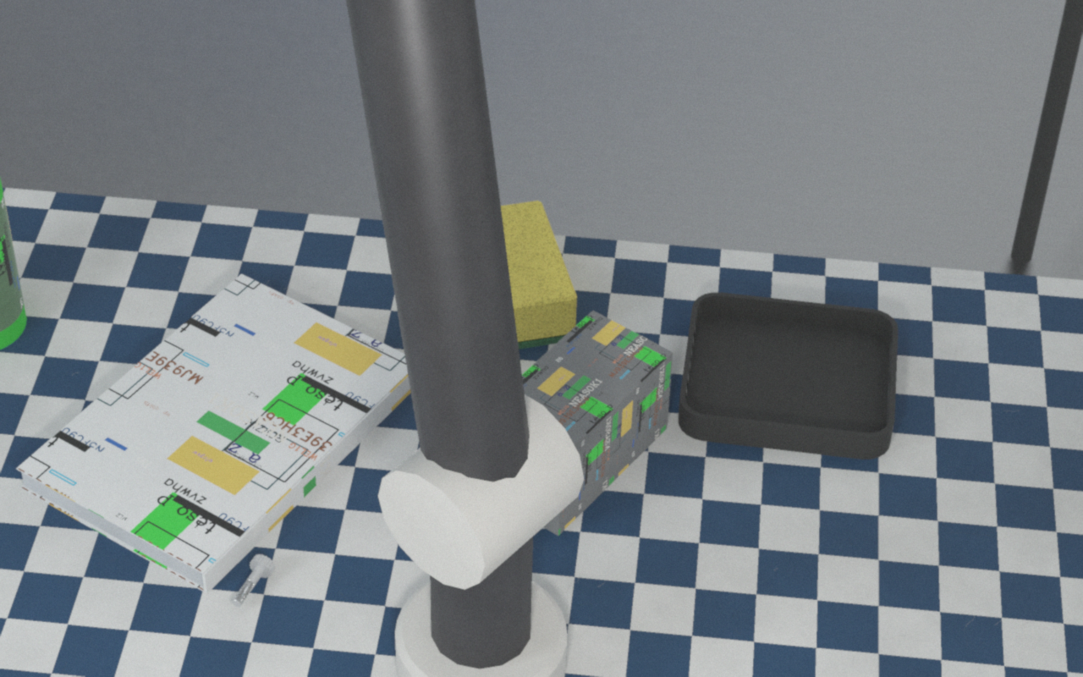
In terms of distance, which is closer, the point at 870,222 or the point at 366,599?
the point at 366,599

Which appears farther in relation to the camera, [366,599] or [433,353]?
[366,599]

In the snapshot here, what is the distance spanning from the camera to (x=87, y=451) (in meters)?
1.40

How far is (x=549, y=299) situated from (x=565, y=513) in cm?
16.7

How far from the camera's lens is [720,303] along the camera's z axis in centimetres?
151.8

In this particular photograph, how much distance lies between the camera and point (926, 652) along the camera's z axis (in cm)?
132.3

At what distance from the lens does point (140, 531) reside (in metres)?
1.35

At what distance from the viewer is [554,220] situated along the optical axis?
9.977 feet

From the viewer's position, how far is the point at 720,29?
3365 millimetres

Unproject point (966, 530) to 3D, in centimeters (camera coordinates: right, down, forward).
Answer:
(26.2, 11.8, 139.3)

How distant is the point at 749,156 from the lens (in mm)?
3147

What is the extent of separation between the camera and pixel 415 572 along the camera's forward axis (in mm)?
1360

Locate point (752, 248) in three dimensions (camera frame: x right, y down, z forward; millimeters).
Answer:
(280, -120, 3008)

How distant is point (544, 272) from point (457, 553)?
36.0 cm

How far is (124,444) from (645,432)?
0.32 metres

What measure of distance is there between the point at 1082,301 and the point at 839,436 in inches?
9.30
